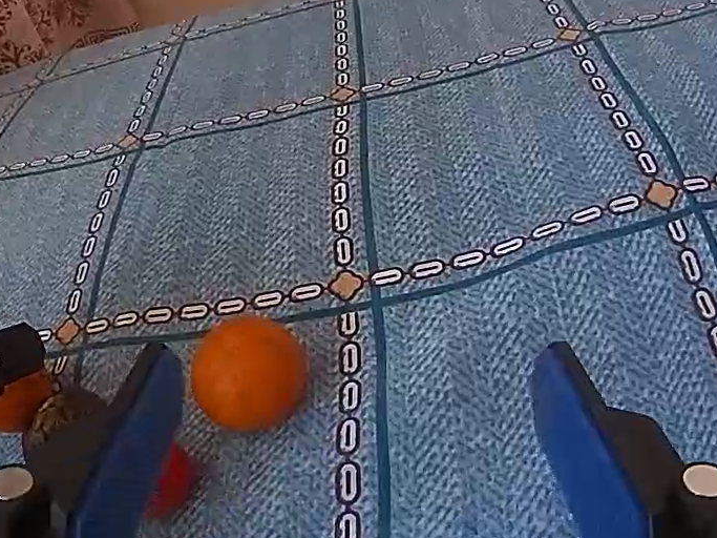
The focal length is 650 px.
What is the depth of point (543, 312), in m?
0.21
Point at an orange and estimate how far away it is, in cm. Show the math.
Pixel: (251, 363)
Edges: (230, 429), (267, 318)
Size in the image = sqrt((267 - 230)**2 + (429 - 318)**2) = 117 px
True size ~ 3.9 cm
Distance from the camera = focal length * true size / size in the image = 650 * 3.9 / 117 = 21.7 cm
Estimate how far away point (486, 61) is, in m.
0.33
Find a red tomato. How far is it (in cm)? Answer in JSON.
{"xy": [175, 500], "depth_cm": 18.9}
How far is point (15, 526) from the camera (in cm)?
6.6
